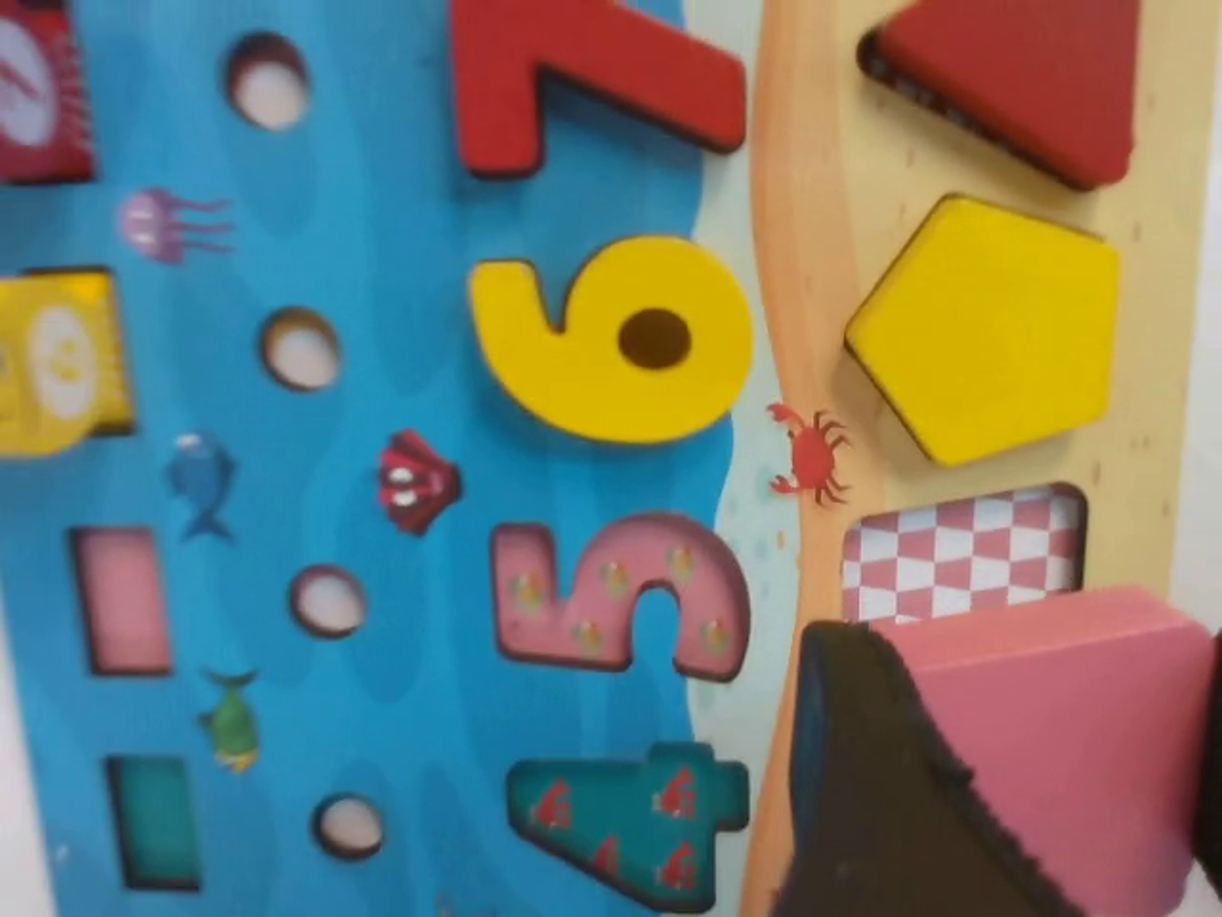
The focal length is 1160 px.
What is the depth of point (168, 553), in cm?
18.2
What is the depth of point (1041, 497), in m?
0.168
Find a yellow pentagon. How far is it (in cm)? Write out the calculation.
Pixel: (982, 335)
Edges: (947, 465), (1021, 216)
Size in pixels = √((1021 - 947)² + (465 - 216)²) = 260 px
Physical size ≈ 3.4 cm
Depth = focal length × physical size / size in pixels = 1160 × 3.4 / 260 = 15.2 cm
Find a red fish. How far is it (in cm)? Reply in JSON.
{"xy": [676, 801], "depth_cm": 18.5}
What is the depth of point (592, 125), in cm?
15.9
